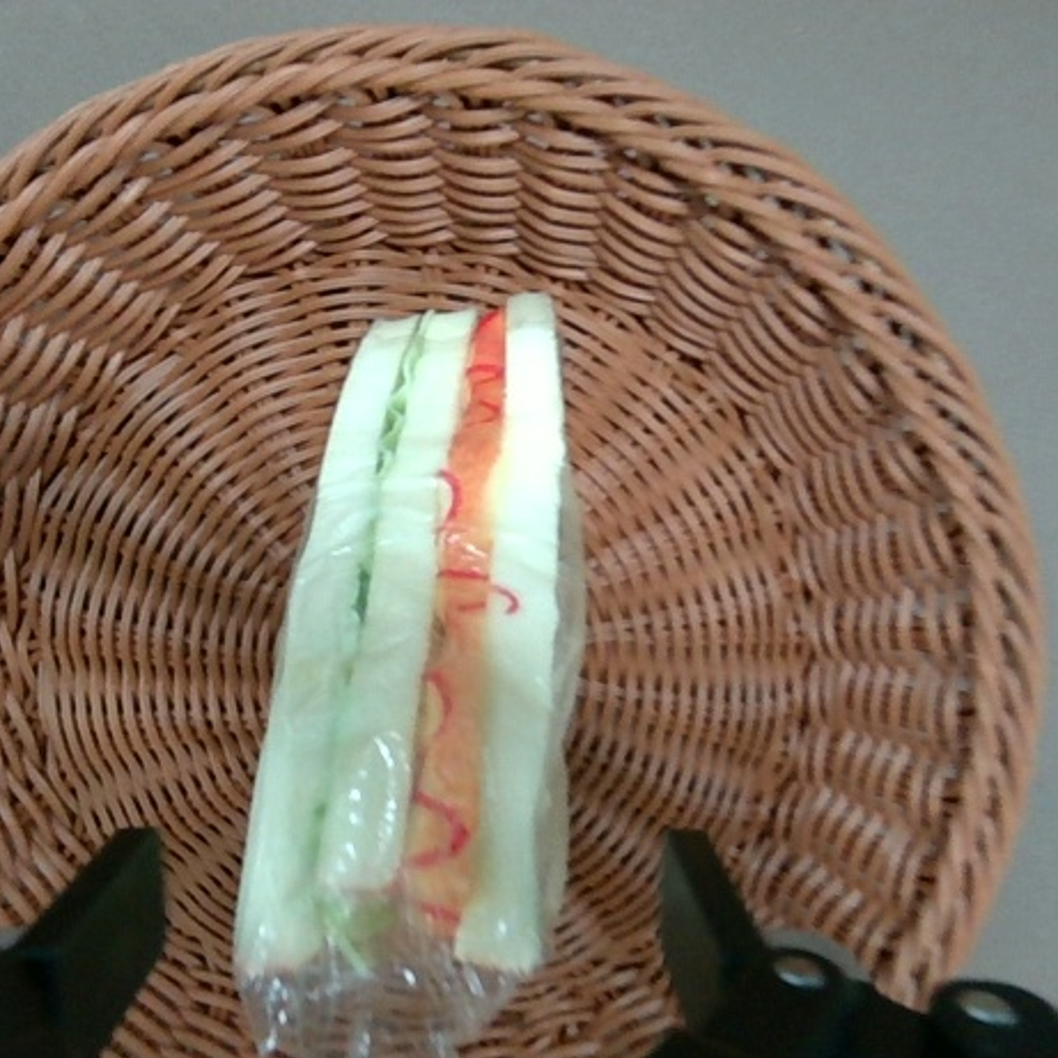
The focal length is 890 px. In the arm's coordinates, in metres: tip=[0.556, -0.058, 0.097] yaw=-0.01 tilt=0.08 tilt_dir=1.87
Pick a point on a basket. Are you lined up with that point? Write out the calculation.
Basket: pixel (53, 476)
Spot straight below the gripper: (419, 847)
Gap right in the picture ≈ -0.107 m
Gap up in the picture ≈ 0.069 m
Picture right, in the arm's axes = (cos(yaw), sin(yaw)) = (cos(-0.01), sin(-0.01)) = (1.000, -0.010)
Picture up, in the arm's axes = (-sin(yaw), cos(yaw)) = (0.010, 1.000)
Move = gap right × picture right + gap up × picture up = -0.107 × (1.000, -0.010) + 0.069 × (0.010, 1.000) = (-0.106, 0.070) m
New position = tip + move = (0.556, -0.058) + (-0.106, 0.070) = (0.450, 0.012) m
Length of the move = √((-0.106)² + 0.070²) = 0.127 m
Lined up (within 0.02 m)? 0.127 ≥ 0.02, so no
